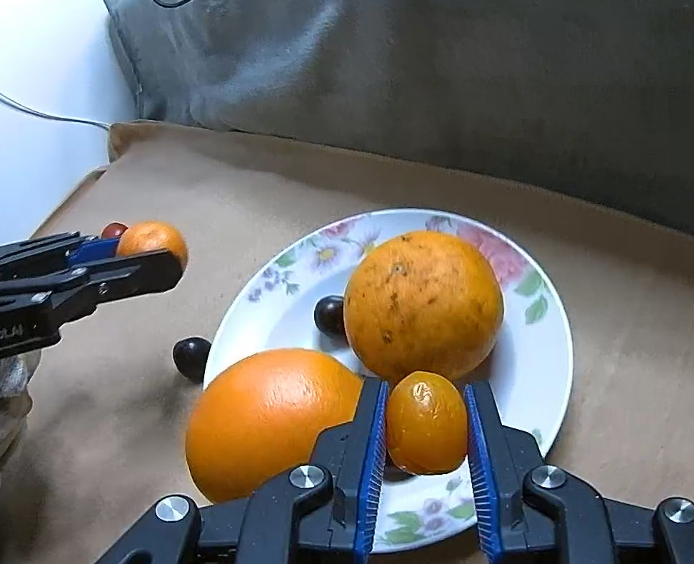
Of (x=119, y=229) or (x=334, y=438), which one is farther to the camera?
(x=119, y=229)

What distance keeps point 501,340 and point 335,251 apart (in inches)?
4.21

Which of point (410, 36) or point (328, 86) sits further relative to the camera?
point (328, 86)

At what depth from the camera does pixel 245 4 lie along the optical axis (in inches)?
10.60

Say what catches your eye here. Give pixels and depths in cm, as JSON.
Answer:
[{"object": "crowded plate", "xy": [550, 363], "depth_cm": 16.8}]

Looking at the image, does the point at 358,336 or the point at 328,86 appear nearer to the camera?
the point at 358,336

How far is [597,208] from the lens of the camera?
220 millimetres

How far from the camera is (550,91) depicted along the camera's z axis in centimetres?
18.7

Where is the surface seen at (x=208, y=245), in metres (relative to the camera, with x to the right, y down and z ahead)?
(-0.108, -0.028, 0.331)

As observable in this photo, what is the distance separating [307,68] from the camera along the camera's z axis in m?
0.263

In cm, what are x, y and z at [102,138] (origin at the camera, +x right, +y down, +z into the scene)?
(-32.9, -18.3, 49.5)

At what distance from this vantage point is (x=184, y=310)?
0.298 m

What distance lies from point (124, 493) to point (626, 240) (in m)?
0.326

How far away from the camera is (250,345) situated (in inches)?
9.15

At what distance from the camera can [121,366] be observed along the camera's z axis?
285mm

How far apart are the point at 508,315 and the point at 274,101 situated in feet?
0.743

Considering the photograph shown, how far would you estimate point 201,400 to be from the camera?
6.12 inches

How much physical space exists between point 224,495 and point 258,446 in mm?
25
